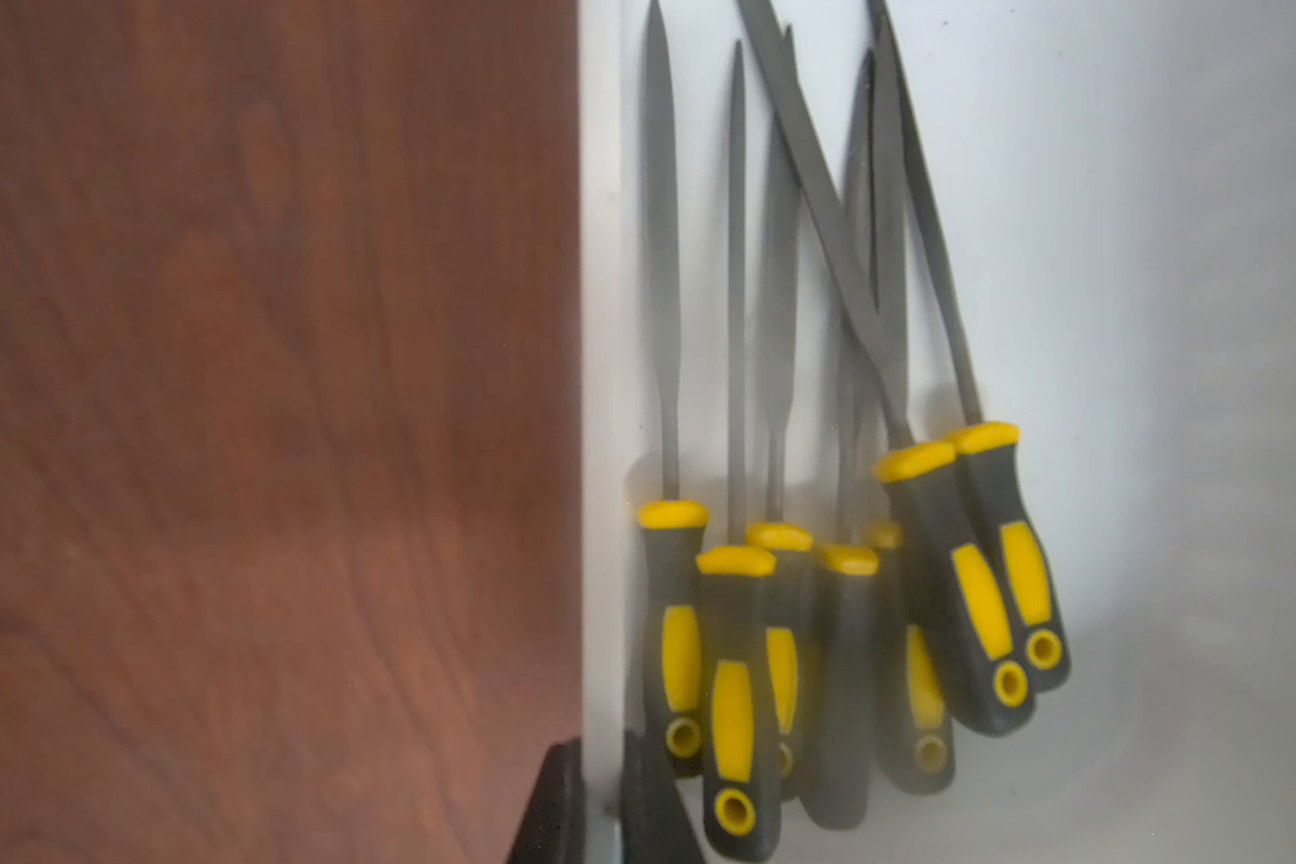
From this photo, how wide is the black-and-yellow handle at (736, 568)? Reply in plain English. Answer: The black-and-yellow handle at (736, 568) is approximately 1.5 cm in width.
